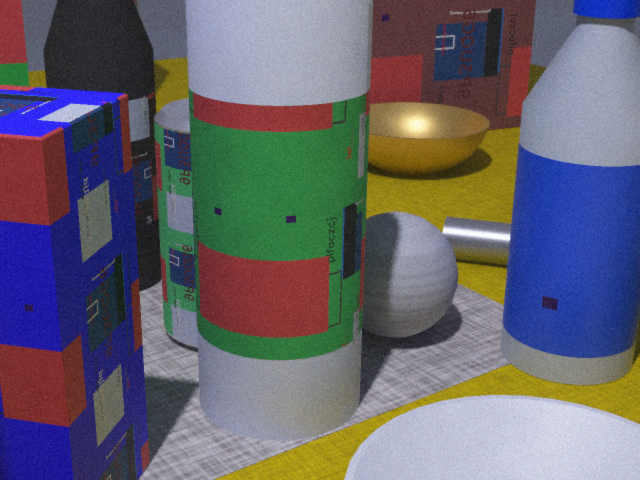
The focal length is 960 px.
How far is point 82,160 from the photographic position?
12.53 inches

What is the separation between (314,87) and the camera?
36.9cm

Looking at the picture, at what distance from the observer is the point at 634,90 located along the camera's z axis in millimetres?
429

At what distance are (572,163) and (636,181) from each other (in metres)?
0.031

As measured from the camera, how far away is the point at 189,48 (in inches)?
15.19

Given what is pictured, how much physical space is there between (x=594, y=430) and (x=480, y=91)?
55.4 cm

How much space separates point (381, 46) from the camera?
0.846m

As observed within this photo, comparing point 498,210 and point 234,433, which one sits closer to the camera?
point 234,433

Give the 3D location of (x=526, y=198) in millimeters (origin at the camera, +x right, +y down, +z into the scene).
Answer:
(99, -20, 460)

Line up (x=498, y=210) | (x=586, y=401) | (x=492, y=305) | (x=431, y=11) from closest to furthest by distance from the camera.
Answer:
(x=586, y=401)
(x=492, y=305)
(x=498, y=210)
(x=431, y=11)

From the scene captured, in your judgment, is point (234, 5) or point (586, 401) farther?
point (586, 401)

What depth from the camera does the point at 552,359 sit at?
472mm

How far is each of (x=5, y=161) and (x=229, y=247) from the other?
0.391 ft

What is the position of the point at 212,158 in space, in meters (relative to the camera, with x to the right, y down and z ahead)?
(-0.043, -0.033, 0.387)

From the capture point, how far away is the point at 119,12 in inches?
20.34

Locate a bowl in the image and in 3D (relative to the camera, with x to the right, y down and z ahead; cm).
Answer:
(422, 126), at (9.1, -10.1, 85.4)

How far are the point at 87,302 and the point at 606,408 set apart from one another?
254 millimetres

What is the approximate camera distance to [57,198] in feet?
0.997
